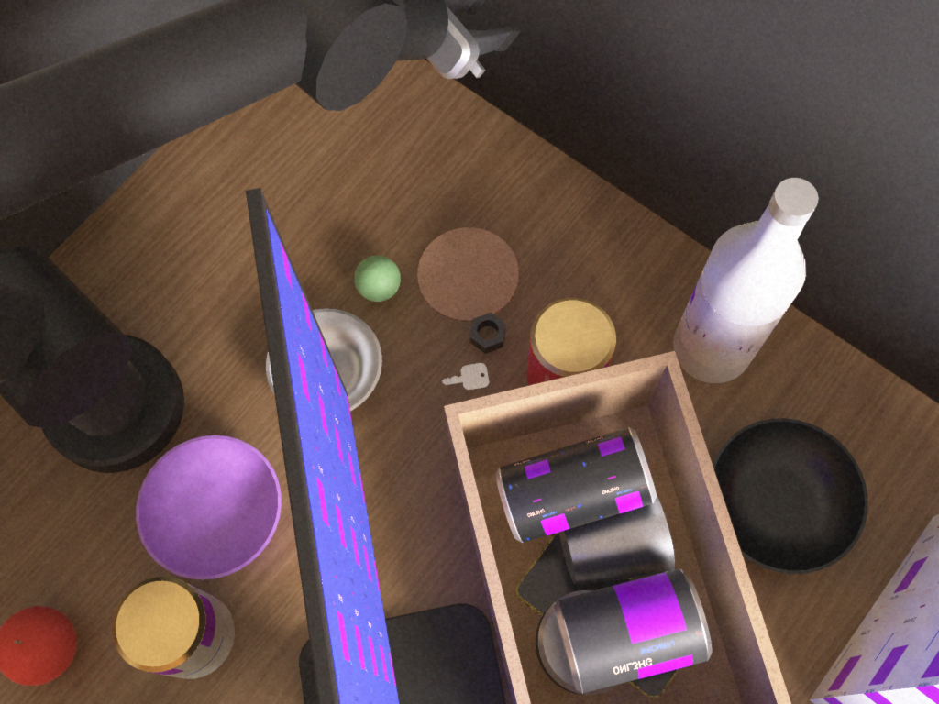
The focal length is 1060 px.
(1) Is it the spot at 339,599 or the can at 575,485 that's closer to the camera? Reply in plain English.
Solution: Looks like the spot at 339,599.
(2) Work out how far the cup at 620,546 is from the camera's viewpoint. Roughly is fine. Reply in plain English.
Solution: That's 35 inches.
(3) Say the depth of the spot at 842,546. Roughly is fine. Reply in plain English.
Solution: Depth: 37 inches.
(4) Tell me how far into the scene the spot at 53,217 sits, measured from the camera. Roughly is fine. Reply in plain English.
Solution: Looks like 41 inches.
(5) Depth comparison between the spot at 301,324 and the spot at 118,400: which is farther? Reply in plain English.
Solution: I think the spot at 118,400.
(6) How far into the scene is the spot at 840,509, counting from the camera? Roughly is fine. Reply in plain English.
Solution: It's about 38 inches away.
